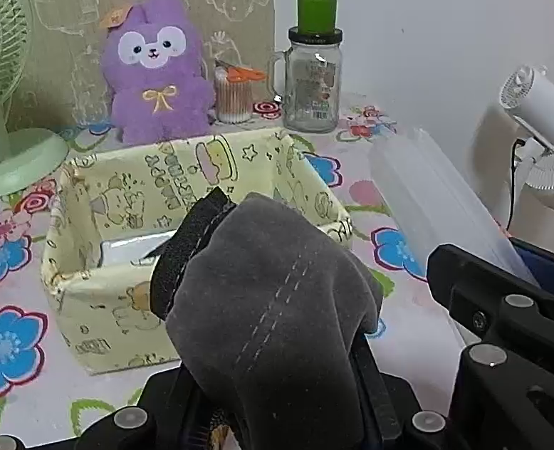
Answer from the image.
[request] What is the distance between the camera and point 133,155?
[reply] 14 inches
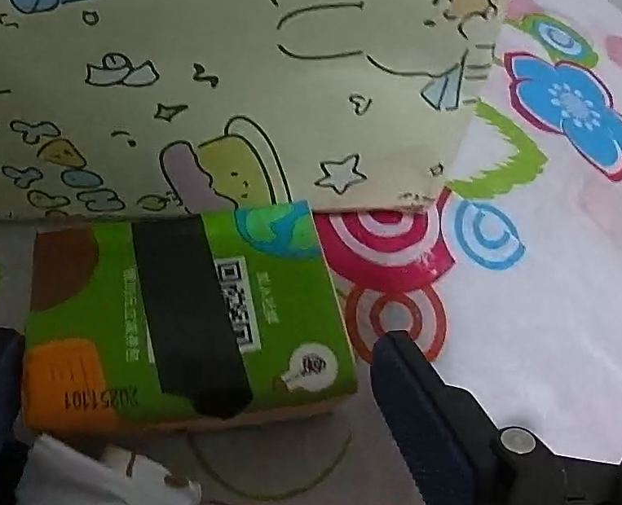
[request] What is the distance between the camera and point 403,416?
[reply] 4 inches
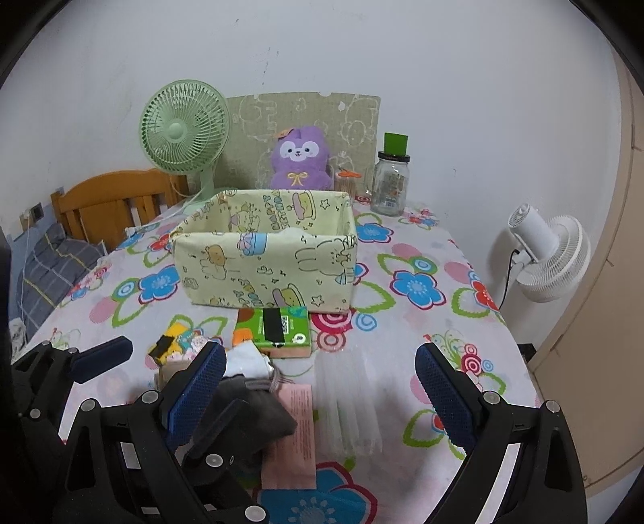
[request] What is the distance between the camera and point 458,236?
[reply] 27 inches
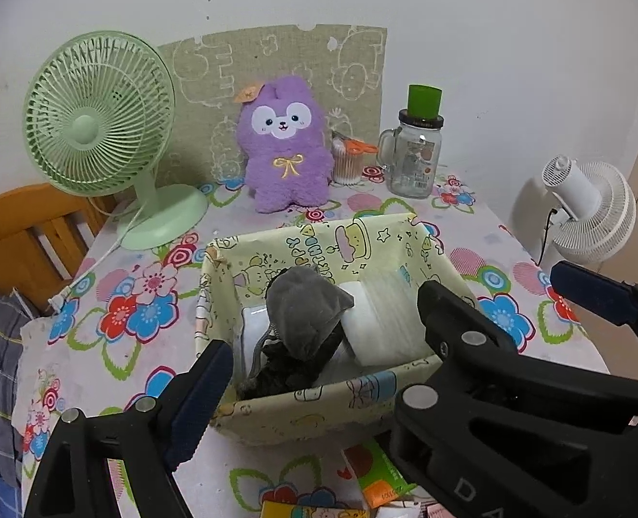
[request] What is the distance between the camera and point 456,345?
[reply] 3 inches
